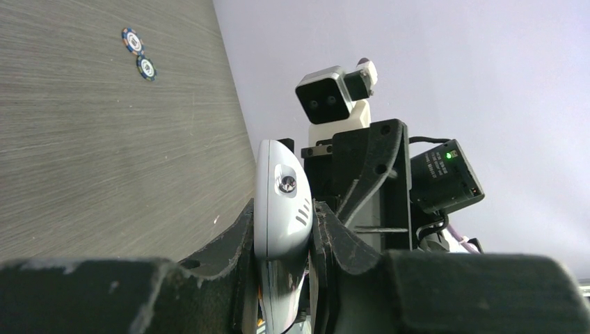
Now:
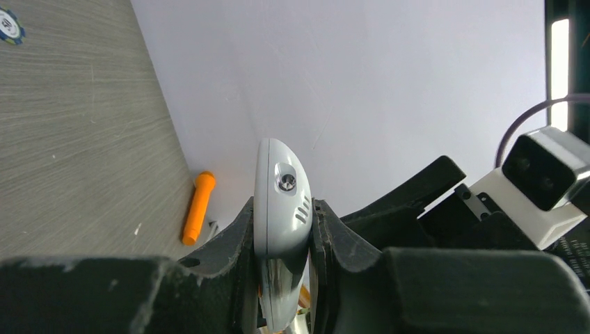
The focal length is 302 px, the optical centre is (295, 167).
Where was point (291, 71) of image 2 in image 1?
hidden
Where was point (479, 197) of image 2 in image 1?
moved
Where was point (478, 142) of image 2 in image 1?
[550, 164]
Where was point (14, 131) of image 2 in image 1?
[146, 138]
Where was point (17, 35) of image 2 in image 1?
[152, 75]
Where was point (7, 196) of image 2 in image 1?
[139, 180]
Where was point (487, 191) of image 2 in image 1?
moved
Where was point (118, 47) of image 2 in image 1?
[212, 78]
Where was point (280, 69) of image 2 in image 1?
hidden
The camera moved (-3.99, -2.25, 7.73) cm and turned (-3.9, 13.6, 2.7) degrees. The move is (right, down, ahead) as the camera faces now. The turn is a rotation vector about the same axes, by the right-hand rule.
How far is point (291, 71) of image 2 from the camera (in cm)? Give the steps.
In image 1: hidden, so can't triangulate
Depth by eye ~ 71.2 cm
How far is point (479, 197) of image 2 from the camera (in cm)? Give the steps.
In image 1: it moved, so can't triangulate
Depth by eye ~ 22.0 cm
